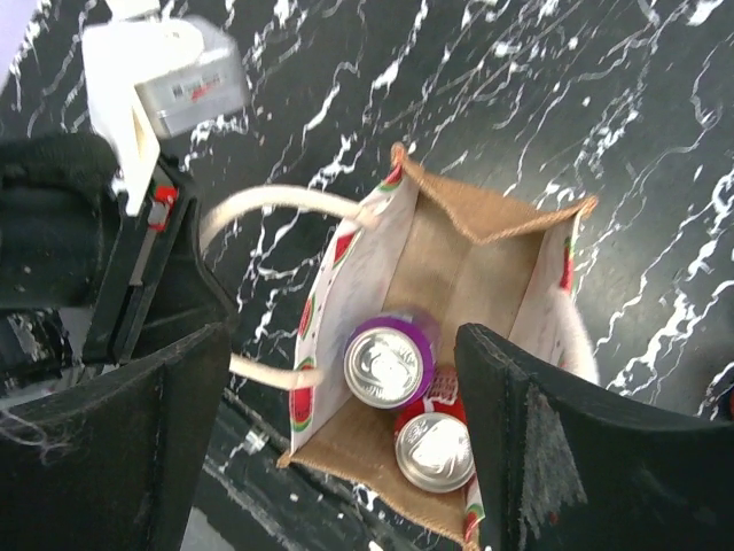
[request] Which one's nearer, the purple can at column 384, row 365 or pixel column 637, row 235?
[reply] The purple can at column 384, row 365
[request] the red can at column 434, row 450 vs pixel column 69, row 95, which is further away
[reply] Pixel column 69, row 95
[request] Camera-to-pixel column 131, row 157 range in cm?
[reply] 17.5 cm
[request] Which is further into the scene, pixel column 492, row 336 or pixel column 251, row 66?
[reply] Pixel column 251, row 66
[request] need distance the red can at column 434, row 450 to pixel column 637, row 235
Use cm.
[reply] 23.9 cm
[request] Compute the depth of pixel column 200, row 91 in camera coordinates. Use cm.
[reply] 17.5 cm
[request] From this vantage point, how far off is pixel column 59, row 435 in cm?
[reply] 6.4 cm
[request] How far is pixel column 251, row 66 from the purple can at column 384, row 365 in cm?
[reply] 32.0 cm
